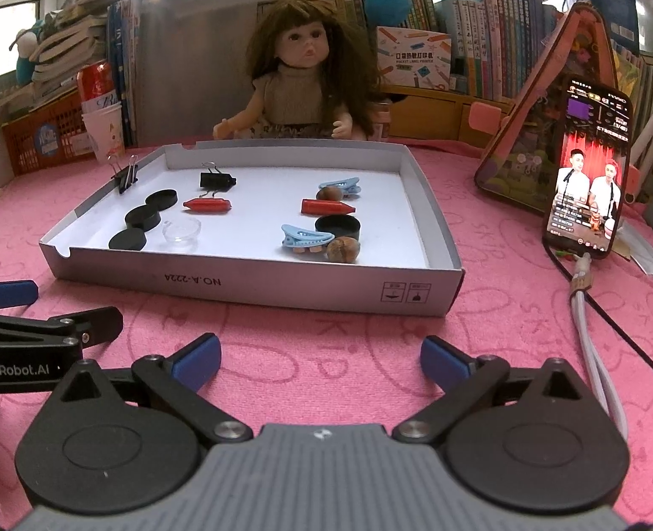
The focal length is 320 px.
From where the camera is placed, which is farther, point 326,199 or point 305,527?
point 326,199

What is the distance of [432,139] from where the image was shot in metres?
0.446

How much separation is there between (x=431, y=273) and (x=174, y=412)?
0.135 m

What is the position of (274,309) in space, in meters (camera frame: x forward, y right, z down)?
(0.180, -0.030, 0.025)

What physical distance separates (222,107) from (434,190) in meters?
0.356

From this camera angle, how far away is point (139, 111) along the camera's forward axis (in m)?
0.436

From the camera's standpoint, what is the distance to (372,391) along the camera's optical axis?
14.1cm

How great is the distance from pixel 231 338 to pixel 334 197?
0.160 m

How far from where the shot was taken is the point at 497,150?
287 mm

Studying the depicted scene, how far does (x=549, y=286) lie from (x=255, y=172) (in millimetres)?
313

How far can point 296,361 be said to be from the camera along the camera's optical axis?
0.154 m

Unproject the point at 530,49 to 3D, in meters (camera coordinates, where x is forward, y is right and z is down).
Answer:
(0.364, 0.357, -0.374)

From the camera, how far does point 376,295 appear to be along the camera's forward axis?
0.169 meters

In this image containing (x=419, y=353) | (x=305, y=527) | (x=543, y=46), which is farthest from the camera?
(x=543, y=46)

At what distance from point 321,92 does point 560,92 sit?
0.944 ft

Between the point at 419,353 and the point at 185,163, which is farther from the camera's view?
the point at 185,163

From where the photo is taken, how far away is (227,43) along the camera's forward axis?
15.58 inches

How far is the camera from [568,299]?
0.188 metres

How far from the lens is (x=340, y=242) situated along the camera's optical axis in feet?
0.675

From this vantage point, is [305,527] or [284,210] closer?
[305,527]

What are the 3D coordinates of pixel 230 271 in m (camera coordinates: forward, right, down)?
(0.166, -0.052, 0.003)

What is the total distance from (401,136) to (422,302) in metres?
0.366

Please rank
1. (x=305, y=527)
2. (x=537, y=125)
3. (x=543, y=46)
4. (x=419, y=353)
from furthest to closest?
(x=543, y=46)
(x=537, y=125)
(x=419, y=353)
(x=305, y=527)
